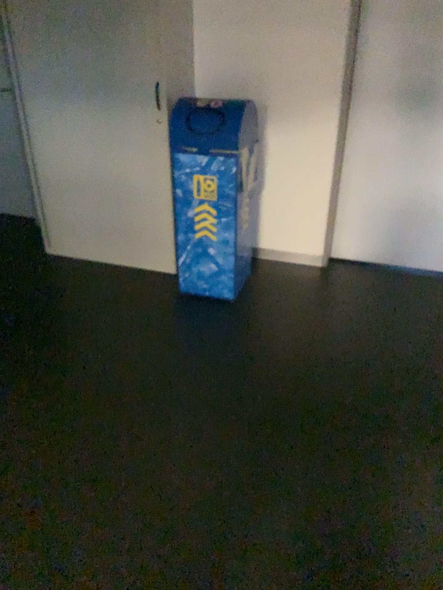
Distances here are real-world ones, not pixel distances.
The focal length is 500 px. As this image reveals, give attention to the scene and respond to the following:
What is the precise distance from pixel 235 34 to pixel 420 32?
39.8 inches

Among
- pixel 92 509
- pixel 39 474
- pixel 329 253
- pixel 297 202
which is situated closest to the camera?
pixel 92 509

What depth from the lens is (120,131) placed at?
9.57ft

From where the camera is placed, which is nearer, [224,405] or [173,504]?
[173,504]

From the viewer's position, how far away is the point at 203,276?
293 cm

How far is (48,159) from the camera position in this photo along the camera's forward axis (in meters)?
3.17

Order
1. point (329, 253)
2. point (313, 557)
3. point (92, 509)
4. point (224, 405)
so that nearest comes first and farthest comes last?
point (313, 557), point (92, 509), point (224, 405), point (329, 253)

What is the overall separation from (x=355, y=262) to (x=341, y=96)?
3.61ft

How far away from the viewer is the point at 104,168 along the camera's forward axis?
307 centimetres

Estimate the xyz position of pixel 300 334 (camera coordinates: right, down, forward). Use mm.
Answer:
(420, 242, 2631)

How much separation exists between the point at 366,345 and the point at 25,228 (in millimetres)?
2840

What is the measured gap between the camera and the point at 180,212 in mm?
2855

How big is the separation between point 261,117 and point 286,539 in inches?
92.3

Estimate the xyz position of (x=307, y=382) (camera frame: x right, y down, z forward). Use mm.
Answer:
(396, 432, 2281)

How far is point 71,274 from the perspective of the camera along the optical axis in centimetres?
324

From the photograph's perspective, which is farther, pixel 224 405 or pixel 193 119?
pixel 193 119

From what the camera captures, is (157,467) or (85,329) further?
(85,329)

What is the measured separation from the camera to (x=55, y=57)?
2.82 metres

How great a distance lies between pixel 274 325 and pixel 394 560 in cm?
136

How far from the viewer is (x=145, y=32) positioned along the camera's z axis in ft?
8.50

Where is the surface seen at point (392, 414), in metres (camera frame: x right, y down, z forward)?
(0.72, 0.53, 2.09)

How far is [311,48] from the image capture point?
9.10 ft

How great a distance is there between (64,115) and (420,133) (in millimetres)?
2110
